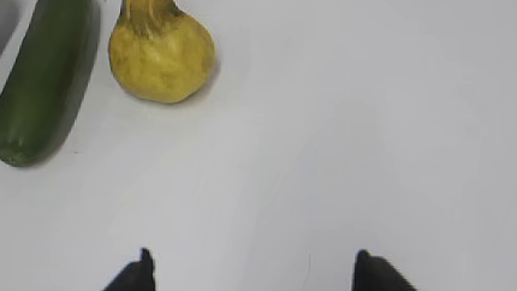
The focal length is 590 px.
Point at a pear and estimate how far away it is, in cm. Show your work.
Location: (159, 43)
Edges: (120, 8), (195, 93)
Apparent span = √((195 - 120)² + (93 - 8)²) = 113 px
Physical span ≈ 7.4 cm
Depth = focal length × physical span / apparent span = 590 × 7.4 / 113 = 38.6 cm
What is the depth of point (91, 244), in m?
0.365
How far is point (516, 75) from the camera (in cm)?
46.3
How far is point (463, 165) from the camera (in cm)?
41.2
